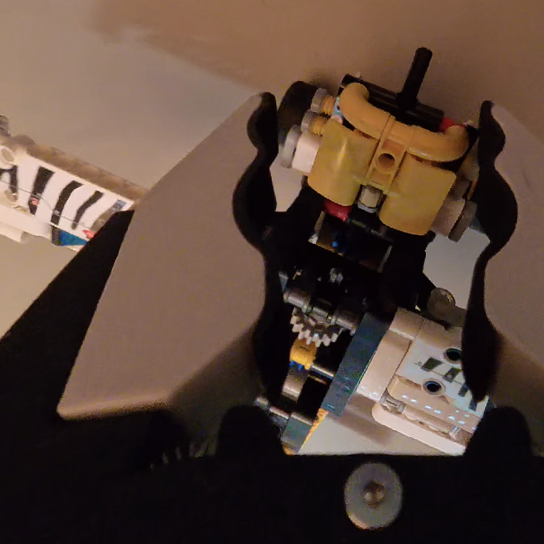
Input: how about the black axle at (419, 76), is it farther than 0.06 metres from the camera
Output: yes
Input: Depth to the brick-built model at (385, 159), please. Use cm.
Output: 13.1 centimetres
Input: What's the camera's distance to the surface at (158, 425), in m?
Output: 0.071 metres
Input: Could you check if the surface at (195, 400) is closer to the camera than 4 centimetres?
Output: no
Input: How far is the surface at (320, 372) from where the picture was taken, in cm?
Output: 16.3 centimetres
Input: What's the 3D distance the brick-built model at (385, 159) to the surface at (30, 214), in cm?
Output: 11.1 centimetres
